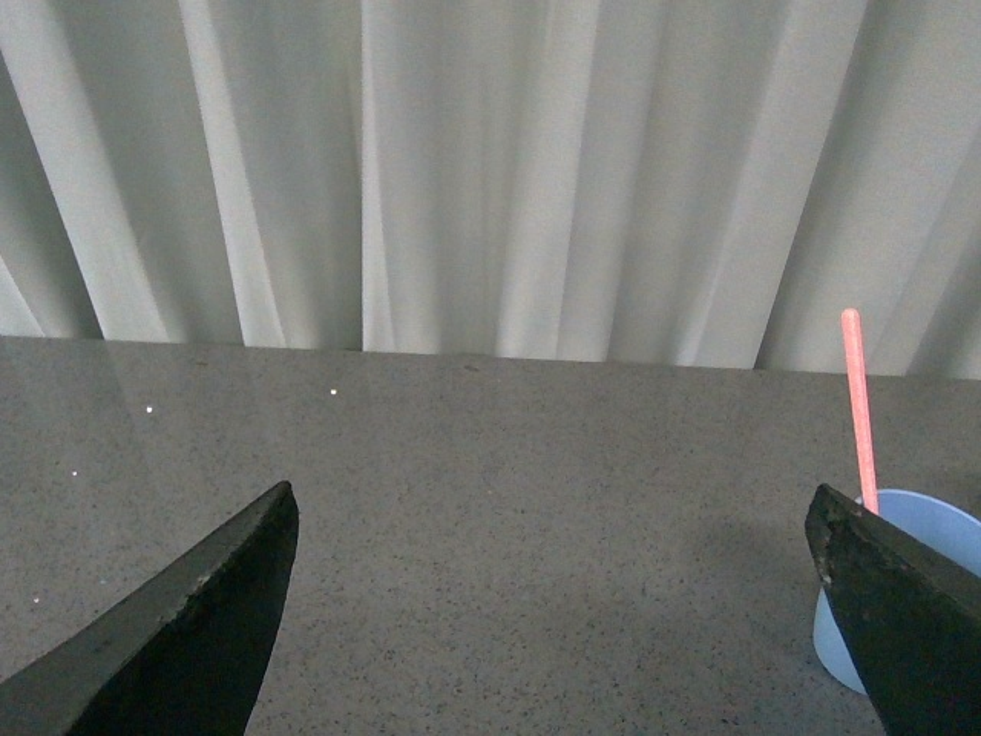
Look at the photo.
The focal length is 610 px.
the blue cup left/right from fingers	Right 24.8 cm.
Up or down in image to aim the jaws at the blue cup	Down.
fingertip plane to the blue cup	17.3 cm.
